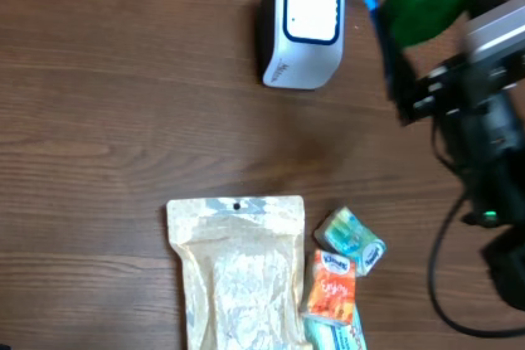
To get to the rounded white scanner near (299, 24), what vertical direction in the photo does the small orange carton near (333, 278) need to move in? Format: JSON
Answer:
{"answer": "up"}
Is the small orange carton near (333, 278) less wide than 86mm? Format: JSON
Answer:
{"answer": true}
